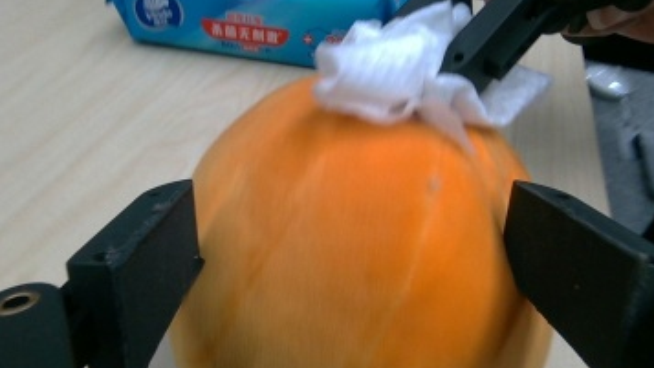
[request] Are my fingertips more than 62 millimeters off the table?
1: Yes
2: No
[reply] 1: Yes
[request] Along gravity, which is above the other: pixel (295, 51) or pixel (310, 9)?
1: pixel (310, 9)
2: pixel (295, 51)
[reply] 1: pixel (310, 9)
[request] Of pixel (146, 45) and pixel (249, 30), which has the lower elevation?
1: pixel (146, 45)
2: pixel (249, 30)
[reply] 1: pixel (146, 45)
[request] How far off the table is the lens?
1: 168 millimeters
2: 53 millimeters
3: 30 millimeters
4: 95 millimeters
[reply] 1: 168 millimeters
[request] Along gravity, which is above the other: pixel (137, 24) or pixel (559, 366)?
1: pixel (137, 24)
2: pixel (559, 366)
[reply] 1: pixel (137, 24)
